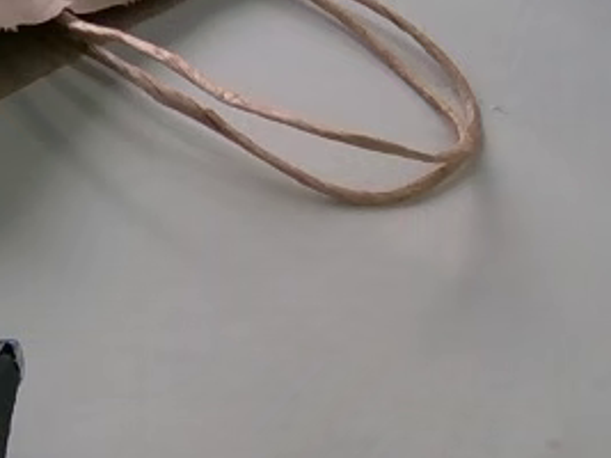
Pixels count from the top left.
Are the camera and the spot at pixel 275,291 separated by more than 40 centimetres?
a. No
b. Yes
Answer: a
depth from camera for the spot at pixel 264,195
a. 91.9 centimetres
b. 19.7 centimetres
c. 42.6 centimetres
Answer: b
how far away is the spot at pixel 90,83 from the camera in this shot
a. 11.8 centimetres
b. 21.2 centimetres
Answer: b
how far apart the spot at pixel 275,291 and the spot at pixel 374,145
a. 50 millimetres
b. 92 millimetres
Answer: a
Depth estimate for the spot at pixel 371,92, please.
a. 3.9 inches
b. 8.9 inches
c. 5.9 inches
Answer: b
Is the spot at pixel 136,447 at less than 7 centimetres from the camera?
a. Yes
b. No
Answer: b
